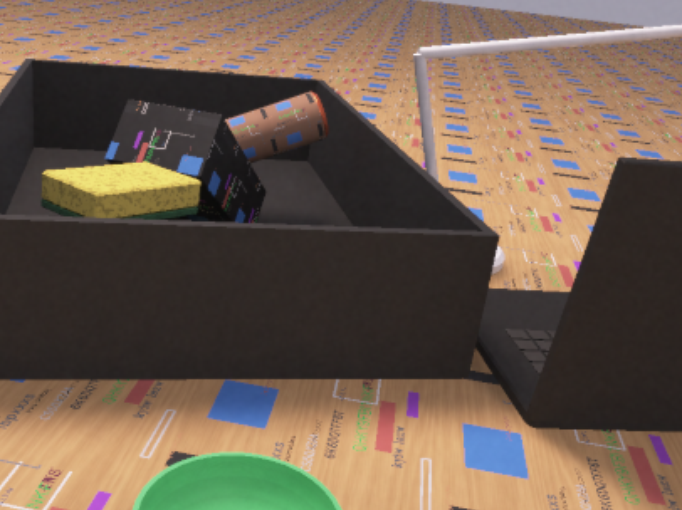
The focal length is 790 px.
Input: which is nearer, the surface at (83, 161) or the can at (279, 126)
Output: the can at (279, 126)
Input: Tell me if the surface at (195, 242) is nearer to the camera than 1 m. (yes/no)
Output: yes
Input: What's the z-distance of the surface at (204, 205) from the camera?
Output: ~0.740 m
